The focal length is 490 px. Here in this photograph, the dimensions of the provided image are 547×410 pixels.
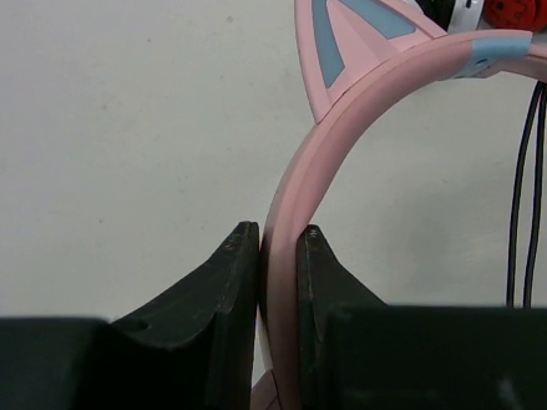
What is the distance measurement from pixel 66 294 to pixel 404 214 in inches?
13.19

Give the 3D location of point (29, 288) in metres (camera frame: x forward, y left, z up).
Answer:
(0.470, 0.229, -0.078)

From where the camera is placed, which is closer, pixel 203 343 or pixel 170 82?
pixel 203 343

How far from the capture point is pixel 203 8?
582mm

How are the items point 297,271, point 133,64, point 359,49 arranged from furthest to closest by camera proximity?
1. point 133,64
2. point 359,49
3. point 297,271

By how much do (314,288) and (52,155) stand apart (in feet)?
1.61

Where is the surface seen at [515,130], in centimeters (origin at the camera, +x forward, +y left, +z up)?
(52.2, -26.8, 8.3)

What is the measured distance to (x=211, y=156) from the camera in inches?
20.26

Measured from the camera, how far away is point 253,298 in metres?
0.12

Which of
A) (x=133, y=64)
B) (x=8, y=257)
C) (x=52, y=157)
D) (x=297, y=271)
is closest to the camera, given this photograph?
(x=297, y=271)

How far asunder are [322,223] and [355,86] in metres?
0.36

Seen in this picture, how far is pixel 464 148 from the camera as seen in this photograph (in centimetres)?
51.5

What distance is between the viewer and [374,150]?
1.691 feet

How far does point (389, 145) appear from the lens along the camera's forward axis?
1.696 ft

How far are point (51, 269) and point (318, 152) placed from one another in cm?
41.8

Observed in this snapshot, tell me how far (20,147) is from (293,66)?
0.31 m

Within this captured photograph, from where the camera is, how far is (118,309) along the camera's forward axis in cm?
46.2

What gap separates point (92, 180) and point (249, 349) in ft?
1.42

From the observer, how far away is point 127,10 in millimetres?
582

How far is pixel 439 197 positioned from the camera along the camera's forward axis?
496 mm

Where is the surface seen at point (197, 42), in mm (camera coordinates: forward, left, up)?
(565, 89, 190)

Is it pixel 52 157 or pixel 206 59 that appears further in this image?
pixel 206 59

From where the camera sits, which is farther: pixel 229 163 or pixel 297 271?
pixel 229 163
